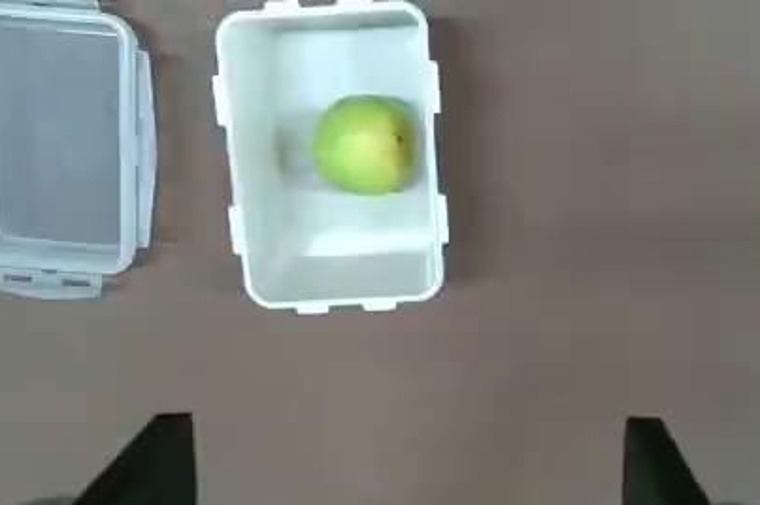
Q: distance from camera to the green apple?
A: Around 56 cm.
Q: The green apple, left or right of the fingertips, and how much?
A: Left: 7 cm.
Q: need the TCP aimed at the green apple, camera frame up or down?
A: Up.
